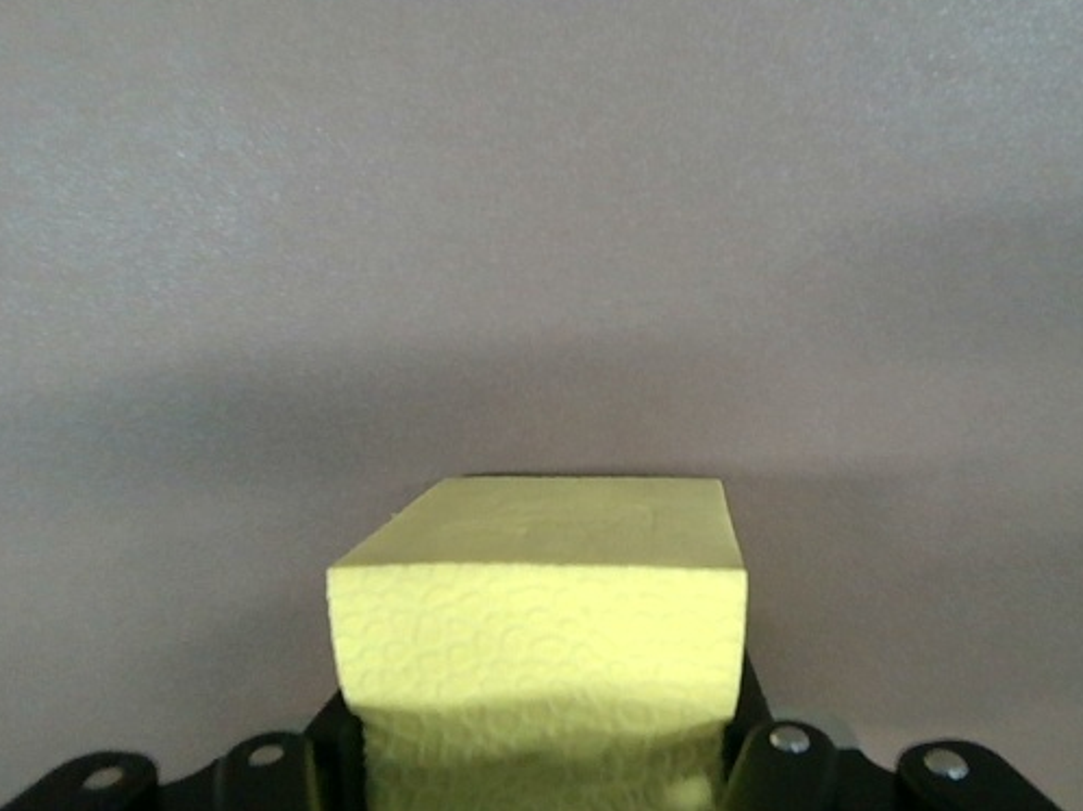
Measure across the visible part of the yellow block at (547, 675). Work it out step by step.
True size ≈ 5.7 cm
Endpoints: (340, 675), (738, 675)
Size in pixels = 738 − 340 = 398 px
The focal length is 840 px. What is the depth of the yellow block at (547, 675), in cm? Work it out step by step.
Depth = focal length × true size / size in pixels = 840 × 5.7 / 398 = 12.0 cm
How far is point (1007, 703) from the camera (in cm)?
18.3
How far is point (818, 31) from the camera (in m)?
0.166
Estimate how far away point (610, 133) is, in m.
0.172
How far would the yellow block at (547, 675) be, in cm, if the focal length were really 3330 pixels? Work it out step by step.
Depth = focal length × true size / size in pixels = 3330 × 5.7 / 398 = 47.7 cm
